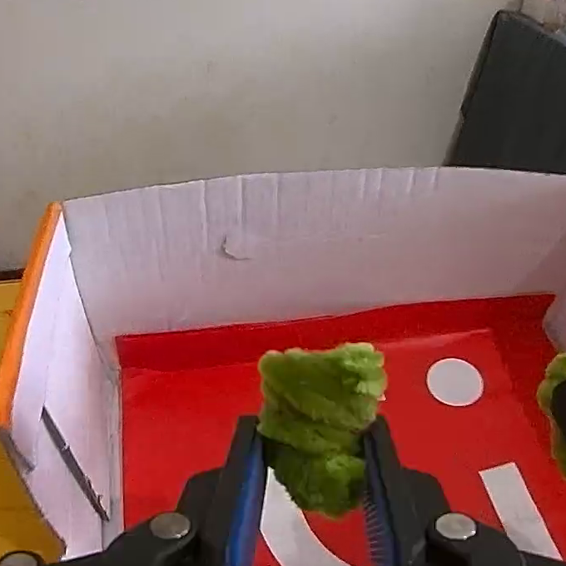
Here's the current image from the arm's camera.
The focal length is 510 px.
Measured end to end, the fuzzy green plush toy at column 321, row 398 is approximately 3.4 cm.
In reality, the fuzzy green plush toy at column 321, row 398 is 2.2 cm wide.
